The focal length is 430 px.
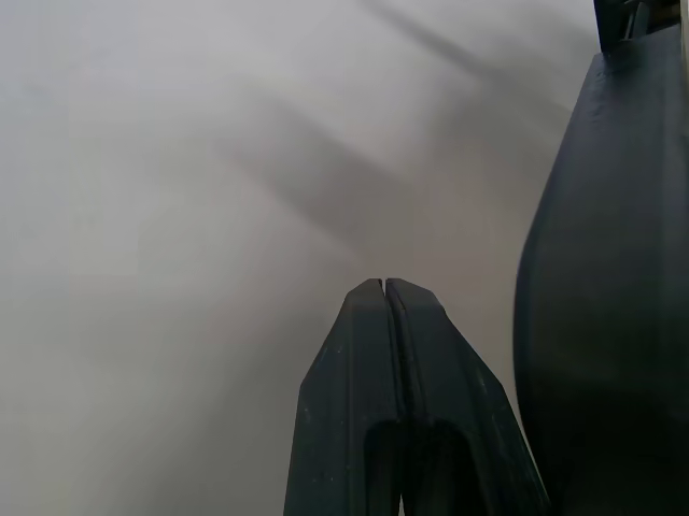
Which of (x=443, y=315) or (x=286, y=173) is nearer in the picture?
(x=443, y=315)

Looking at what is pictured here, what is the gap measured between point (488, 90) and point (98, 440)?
18.8 cm

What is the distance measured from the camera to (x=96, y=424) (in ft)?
0.302

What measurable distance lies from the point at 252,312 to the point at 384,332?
0.051 meters

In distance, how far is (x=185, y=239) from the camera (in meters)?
0.119

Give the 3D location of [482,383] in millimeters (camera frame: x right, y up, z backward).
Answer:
(21, -19, -65)

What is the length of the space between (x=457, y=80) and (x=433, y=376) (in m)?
0.160

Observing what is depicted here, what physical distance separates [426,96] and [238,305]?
0.119m

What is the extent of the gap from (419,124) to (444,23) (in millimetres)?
78

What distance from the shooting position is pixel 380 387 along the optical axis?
0.203 feet

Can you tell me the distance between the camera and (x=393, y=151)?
155mm

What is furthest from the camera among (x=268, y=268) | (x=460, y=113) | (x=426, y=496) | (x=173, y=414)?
(x=460, y=113)

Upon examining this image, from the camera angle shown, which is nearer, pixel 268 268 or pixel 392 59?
pixel 268 268

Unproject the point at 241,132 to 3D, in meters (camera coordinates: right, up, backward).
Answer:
(-0.036, 0.043, -0.144)

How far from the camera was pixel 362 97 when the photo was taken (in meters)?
0.167

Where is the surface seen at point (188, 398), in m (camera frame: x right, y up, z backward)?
(-0.036, -0.032, -0.097)

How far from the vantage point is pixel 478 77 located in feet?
0.622

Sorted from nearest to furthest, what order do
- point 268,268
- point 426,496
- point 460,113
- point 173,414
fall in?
1. point 426,496
2. point 173,414
3. point 268,268
4. point 460,113

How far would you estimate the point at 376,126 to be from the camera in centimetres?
16.0

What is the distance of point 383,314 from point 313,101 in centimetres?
11.2

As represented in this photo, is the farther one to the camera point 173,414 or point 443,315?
point 173,414

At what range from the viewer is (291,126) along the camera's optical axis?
151 millimetres

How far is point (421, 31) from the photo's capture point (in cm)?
19.9
